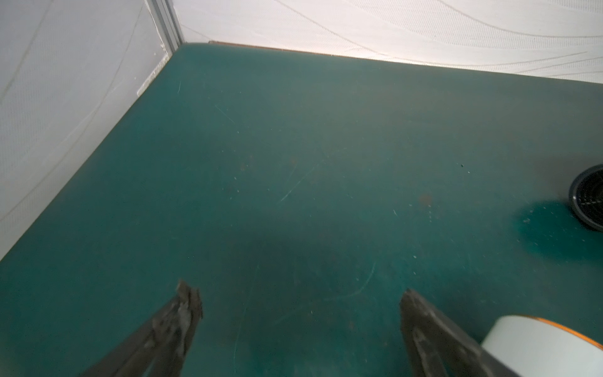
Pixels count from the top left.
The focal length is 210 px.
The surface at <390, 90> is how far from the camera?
About 35.5 cm.
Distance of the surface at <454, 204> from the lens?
About 23.6 cm.
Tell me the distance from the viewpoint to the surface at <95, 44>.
About 30.3 cm.
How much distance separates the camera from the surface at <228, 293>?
About 18.2 cm.
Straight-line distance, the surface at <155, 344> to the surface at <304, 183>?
About 19.2 cm.
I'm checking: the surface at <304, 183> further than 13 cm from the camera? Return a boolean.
True
